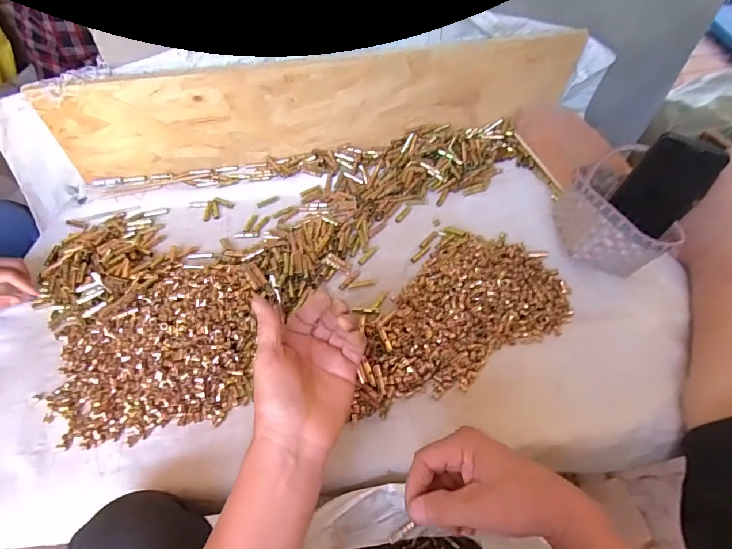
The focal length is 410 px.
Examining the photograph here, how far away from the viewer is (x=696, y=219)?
2.081ft

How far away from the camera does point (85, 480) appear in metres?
0.432

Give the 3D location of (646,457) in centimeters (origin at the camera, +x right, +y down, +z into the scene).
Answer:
(30.9, 20.4, 49.0)

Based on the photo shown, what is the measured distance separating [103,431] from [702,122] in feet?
4.974

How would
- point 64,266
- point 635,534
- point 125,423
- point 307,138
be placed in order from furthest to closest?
1. point 635,534
2. point 307,138
3. point 64,266
4. point 125,423

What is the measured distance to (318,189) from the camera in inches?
29.95

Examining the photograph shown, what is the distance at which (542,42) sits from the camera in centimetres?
69.6

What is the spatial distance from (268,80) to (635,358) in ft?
2.130

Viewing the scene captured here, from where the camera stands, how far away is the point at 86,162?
71.4cm

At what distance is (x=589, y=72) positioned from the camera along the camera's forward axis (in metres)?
0.758

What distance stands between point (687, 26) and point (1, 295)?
116.5 centimetres

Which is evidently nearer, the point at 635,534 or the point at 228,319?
the point at 228,319

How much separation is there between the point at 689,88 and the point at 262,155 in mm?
1330

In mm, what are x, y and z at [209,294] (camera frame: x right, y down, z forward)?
(-214, 28, 544)

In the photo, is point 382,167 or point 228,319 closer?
point 228,319

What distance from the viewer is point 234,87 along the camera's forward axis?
65.0 cm

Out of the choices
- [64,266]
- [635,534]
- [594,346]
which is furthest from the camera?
[635,534]

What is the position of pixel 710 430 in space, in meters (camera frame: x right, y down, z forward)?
(0.334, 0.153, 0.436)

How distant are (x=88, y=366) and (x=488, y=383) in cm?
51.5

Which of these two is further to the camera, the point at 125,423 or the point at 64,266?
the point at 64,266

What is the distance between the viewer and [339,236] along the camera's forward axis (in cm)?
66.9

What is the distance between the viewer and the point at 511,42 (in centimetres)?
68.0

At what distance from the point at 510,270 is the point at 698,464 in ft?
0.913
